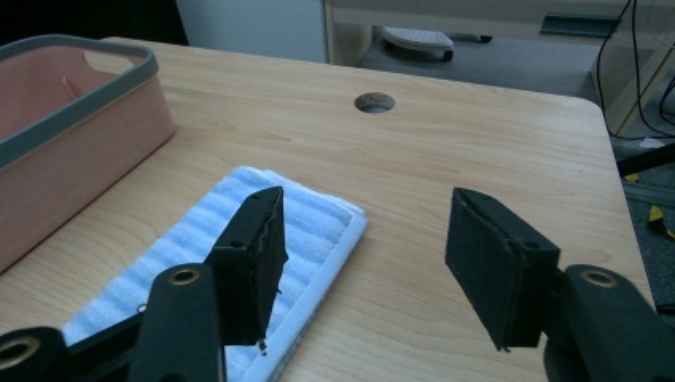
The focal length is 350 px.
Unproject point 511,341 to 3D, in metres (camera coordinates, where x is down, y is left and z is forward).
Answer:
(0.032, -0.037, 0.072)

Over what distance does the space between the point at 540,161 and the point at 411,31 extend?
1701mm

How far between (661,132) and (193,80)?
158.7cm

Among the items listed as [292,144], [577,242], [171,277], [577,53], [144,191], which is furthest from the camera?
[577,53]

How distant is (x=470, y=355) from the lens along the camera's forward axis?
20.5cm

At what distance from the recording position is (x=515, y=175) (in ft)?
1.035

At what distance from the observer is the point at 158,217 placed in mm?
300

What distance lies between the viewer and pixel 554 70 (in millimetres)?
1635

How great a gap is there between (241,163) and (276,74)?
199mm

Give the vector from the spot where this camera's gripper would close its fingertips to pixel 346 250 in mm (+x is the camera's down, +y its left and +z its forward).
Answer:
(35, 2, 130)

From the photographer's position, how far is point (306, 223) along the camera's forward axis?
25.6cm

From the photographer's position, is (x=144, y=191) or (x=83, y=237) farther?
(x=144, y=191)

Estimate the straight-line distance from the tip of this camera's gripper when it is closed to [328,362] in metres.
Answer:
0.135

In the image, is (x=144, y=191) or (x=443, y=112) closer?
(x=144, y=191)

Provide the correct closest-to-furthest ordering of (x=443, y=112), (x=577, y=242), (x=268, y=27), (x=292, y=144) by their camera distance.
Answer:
(x=577, y=242)
(x=292, y=144)
(x=443, y=112)
(x=268, y=27)

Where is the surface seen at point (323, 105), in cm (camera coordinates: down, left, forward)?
(-10.3, 1.6, 42.0)

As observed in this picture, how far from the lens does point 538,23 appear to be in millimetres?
1150

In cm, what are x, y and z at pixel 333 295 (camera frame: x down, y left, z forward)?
(7.2, 0.2, 23.8)

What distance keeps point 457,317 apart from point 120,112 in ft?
1.077

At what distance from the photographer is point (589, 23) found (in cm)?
108.8

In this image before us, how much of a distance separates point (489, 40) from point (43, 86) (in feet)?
6.715

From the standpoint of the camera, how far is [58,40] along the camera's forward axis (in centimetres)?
39.0

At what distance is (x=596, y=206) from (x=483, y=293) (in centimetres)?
27.3

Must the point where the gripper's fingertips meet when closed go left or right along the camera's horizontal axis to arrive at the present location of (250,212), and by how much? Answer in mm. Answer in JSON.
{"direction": "left", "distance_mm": 30}

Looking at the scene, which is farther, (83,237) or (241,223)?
(83,237)

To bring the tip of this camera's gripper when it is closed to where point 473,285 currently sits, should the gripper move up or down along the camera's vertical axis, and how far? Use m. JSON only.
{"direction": "down", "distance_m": 0.017}

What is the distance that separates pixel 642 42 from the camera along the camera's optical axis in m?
1.061
